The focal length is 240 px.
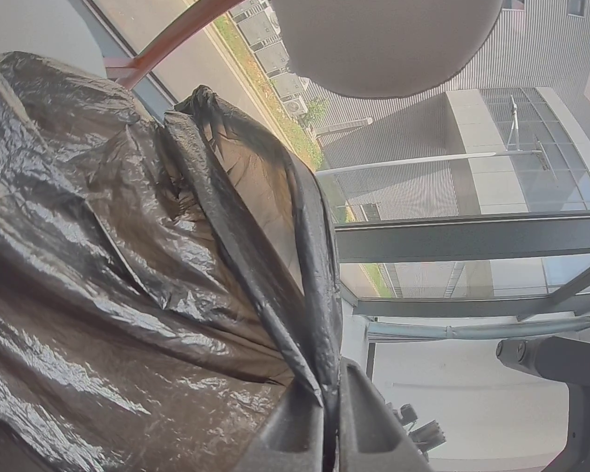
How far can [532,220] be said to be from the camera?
29.17 inches

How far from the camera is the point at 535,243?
71.7 centimetres

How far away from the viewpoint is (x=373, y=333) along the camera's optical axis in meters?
2.793

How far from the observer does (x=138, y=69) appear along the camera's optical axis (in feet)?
0.805

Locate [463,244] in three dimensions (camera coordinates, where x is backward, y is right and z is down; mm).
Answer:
(-863, 695, 37)

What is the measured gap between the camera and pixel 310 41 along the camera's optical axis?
0.423 ft

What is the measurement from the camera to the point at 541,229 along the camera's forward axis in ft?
2.337

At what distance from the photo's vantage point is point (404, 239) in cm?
99.0

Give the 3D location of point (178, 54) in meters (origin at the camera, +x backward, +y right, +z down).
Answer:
(-0.524, -0.321, -0.477)

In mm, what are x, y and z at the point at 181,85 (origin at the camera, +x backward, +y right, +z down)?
(-613, -341, -436)

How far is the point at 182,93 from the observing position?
0.639 meters

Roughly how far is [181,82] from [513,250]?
1.335 meters

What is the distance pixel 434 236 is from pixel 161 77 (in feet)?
3.761

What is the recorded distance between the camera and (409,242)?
972mm
